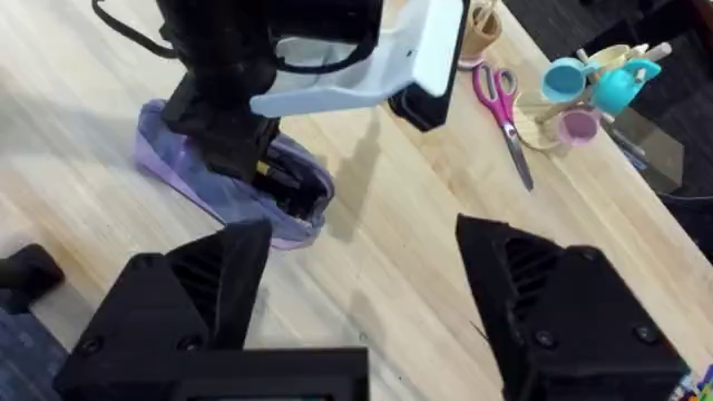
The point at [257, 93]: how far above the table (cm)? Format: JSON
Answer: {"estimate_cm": 23.7}
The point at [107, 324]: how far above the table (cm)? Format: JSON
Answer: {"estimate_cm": 38.2}
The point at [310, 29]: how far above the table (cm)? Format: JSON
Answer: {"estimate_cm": 28.6}
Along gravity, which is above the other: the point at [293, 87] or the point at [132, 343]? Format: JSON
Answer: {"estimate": "point at [132, 343]"}
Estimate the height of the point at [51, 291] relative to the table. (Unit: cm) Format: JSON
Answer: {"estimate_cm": 0.0}
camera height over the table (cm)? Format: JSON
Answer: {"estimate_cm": 48.9}
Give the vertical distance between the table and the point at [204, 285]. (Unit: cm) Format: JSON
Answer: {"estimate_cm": 37.3}
